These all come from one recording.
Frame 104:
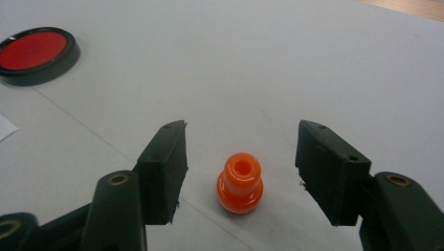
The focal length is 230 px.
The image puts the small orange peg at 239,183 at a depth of 10.5 centimetres.
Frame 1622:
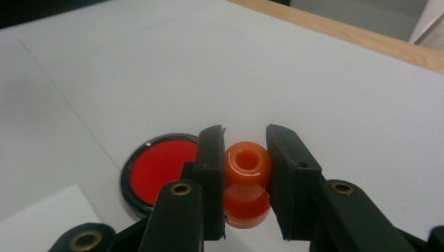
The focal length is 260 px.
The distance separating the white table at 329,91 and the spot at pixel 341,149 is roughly 7.5 centimetres.
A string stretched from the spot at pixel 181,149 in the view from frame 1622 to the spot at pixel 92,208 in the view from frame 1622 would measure 7.0 centimetres.
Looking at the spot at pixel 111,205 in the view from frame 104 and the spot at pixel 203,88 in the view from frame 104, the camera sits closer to the spot at pixel 111,205 in the view from frame 104.
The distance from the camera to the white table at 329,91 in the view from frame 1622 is 25.2 centimetres.
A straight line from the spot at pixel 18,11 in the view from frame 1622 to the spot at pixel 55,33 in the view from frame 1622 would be 12.9 centimetres long.
